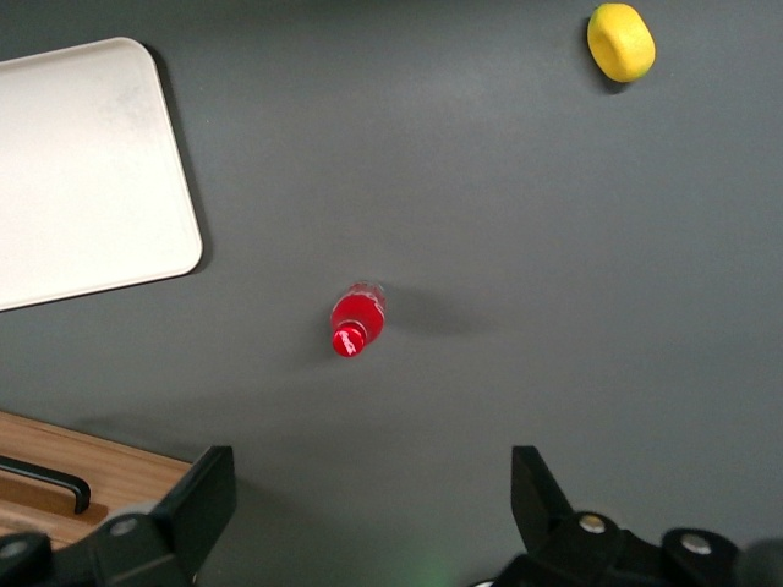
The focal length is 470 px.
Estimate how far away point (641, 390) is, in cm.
60.9
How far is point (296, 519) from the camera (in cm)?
63.4
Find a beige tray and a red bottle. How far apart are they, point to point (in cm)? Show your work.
Beige tray: at (87, 158), depth ≈ 55.4 cm
Red bottle: at (356, 321), depth ≈ 45.2 cm
Gap in the image plane ≈ 37.8 cm
Depth gap = 55.4 − 45.2 = 10.2 cm
Straight-line distance = √(gap in the image plane² + depth gap²) = √(37.8² + 10.2²) = 39.2 cm
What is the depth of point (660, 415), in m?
0.615
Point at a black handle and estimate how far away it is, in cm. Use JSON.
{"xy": [50, 479], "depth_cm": 49.5}
